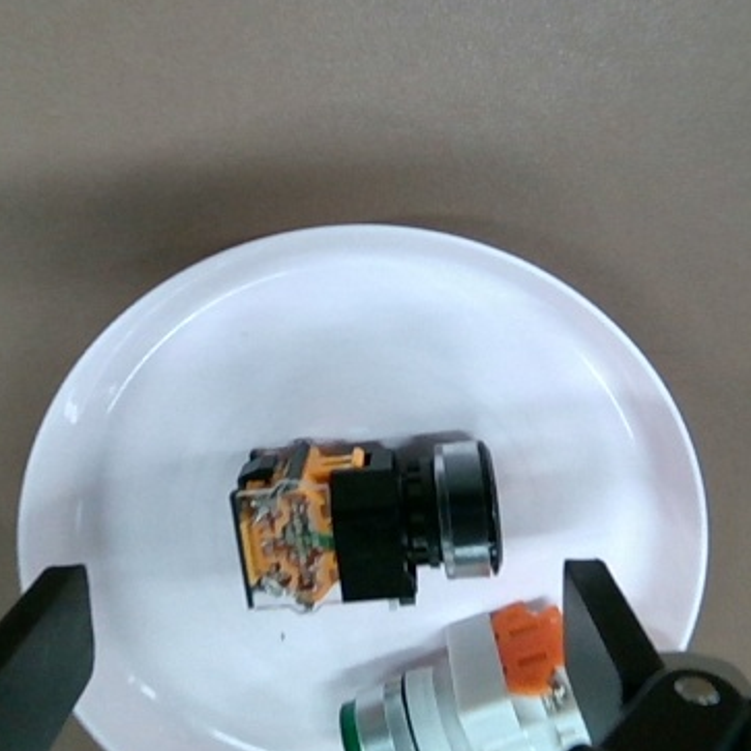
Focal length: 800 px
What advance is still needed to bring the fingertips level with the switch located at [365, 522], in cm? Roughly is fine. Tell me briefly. About 4 cm.
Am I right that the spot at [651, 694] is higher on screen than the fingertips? No.
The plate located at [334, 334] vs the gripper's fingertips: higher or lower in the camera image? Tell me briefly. In the camera image, the plate located at [334, 334] appears higher than the gripper's fingertips.
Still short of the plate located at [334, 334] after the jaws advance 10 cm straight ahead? No.
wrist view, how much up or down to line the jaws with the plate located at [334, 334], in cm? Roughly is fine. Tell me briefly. That's 4 cm up, gripper frame.
